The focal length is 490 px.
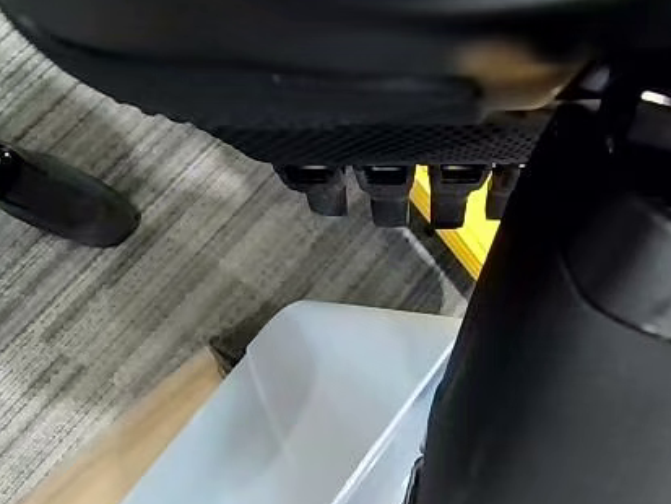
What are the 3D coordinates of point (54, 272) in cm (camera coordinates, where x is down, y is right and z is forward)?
(2.4, -29.3, 59.1)

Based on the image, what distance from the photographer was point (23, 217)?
546 mm

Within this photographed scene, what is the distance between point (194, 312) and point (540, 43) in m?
0.612

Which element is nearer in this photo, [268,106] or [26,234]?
[268,106]

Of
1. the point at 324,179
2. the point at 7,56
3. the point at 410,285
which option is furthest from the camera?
the point at 410,285

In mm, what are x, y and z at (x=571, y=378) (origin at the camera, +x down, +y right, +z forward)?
(18, 32, 64)

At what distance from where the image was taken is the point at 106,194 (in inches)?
22.30

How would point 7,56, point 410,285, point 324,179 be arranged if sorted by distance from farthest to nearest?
point 410,285 → point 7,56 → point 324,179

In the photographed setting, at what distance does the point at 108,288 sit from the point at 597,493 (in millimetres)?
603

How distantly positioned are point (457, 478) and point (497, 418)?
1.8cm

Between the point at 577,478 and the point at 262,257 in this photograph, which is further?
the point at 262,257

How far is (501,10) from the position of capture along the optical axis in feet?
0.159

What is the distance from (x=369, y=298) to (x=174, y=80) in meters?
0.631

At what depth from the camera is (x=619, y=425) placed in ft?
0.210

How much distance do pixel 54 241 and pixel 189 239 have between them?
5.06 inches

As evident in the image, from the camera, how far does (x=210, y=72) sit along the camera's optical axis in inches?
2.53

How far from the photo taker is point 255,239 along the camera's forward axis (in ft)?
2.071

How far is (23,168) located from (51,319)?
0.545 feet

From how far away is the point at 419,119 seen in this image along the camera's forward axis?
6.7cm

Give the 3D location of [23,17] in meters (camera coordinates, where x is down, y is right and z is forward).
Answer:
(-0.025, -0.033, 0.062)

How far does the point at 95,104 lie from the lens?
1.913 ft

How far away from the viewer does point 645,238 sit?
5.2cm
